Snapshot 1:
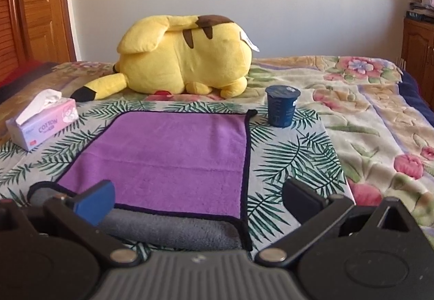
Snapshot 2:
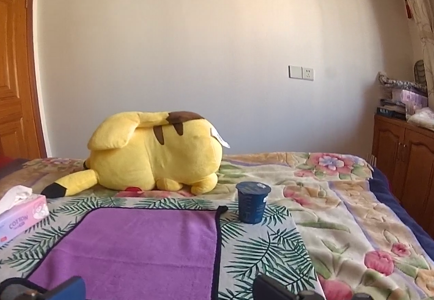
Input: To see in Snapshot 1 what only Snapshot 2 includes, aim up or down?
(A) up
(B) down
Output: A
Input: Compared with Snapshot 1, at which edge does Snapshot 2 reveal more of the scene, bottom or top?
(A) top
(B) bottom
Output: A
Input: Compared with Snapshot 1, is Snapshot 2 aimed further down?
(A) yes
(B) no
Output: B
